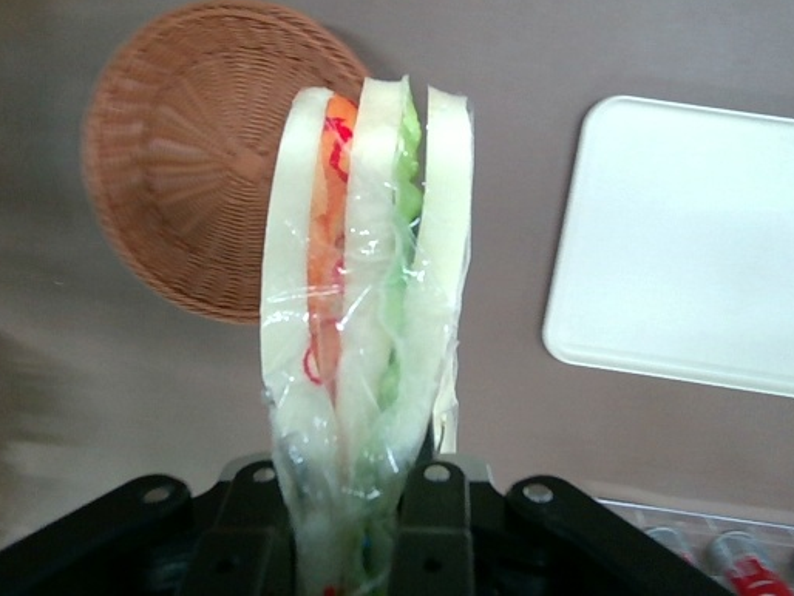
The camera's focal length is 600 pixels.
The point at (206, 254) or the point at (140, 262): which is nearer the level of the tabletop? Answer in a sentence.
Of the point at (206, 254) and the point at (140, 262), the point at (206, 254) is lower.
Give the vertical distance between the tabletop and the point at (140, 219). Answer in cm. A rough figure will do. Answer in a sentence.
The point at (140, 219) is 3cm above the tabletop.
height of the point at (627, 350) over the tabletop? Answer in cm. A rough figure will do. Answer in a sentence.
Measured up from the tabletop, the point at (627, 350) is at 0cm.
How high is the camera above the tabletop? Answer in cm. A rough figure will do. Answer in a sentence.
The camera is 58cm above the tabletop.
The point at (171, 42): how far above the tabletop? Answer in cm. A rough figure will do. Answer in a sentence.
Relative to the tabletop, the height of the point at (171, 42) is 4cm.
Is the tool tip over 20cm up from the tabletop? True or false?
true
